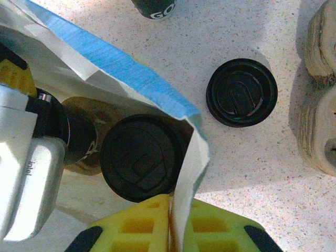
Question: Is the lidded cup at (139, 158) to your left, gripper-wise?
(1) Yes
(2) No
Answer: (1) Yes

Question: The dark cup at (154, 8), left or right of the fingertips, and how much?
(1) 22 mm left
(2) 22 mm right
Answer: (1) 22 mm left

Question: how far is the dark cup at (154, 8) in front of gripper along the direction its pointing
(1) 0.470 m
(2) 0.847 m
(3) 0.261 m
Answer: (3) 0.261 m

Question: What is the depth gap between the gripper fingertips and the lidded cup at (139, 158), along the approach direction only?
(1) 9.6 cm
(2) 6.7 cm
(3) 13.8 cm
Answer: (1) 9.6 cm

